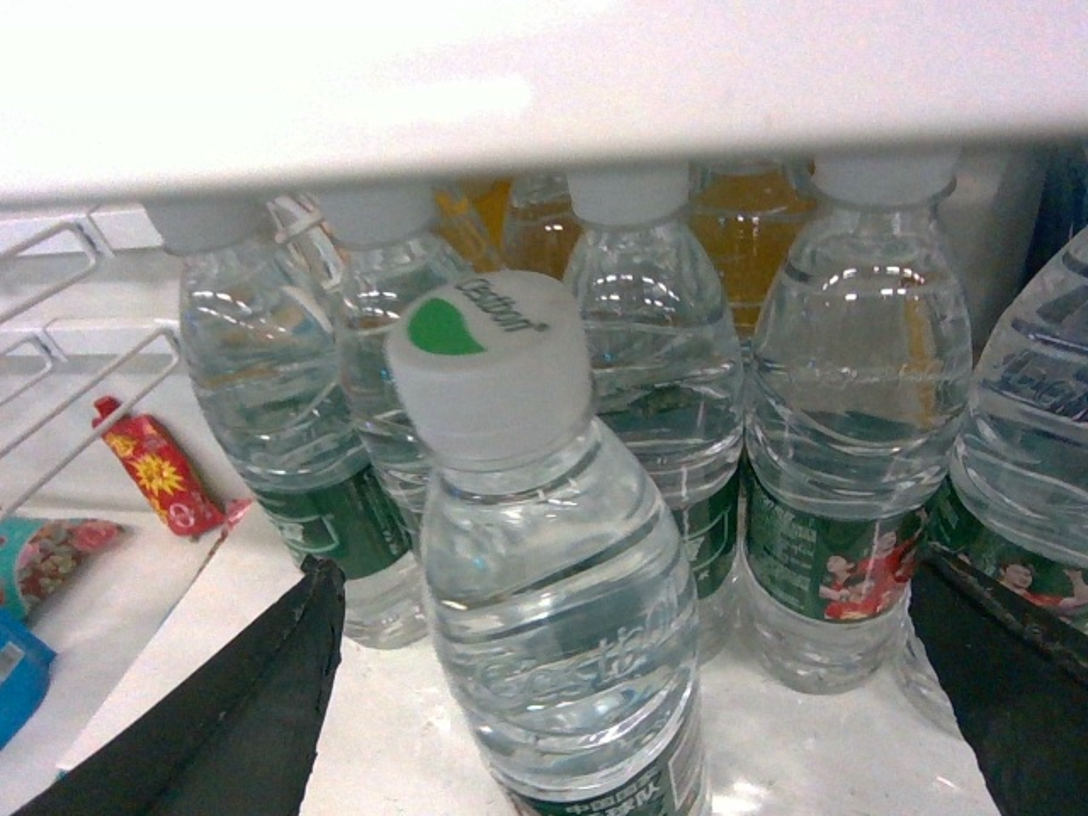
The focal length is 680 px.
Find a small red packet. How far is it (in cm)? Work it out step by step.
Pixel: (141, 442)
Opposite edges: (124, 419), (203, 531)
Size in the image = sqrt((203 - 124)^2 + (531 - 419)^2) = 137 px
True size ≈ 14.6 cm
Distance from the camera = focal length * true size / size in the image = 680 * 14.6 / 137 = 72.5 cm
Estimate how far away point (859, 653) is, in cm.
25.6
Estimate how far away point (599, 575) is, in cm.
13.2
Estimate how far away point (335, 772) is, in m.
0.290
